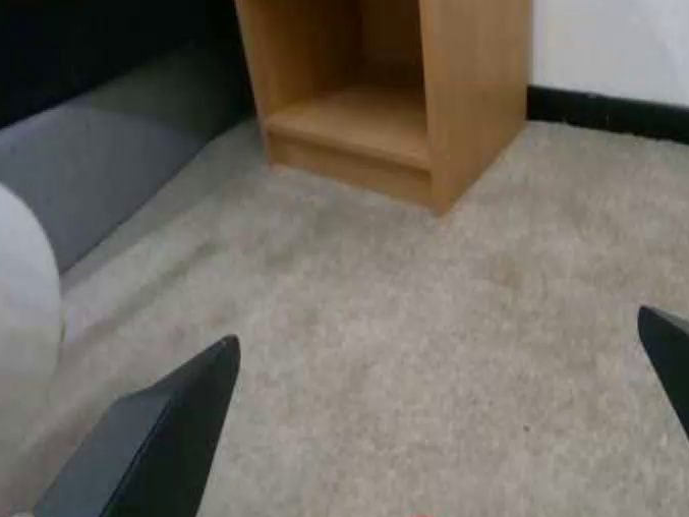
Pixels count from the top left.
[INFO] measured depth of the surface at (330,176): 899 mm.
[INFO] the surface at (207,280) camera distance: 743 mm.
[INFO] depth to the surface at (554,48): 857 mm.
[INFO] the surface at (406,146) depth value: 774 mm.
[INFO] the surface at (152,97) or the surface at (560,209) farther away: The surface at (152,97).
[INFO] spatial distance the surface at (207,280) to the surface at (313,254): 154 mm.
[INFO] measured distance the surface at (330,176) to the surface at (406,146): 175 mm.
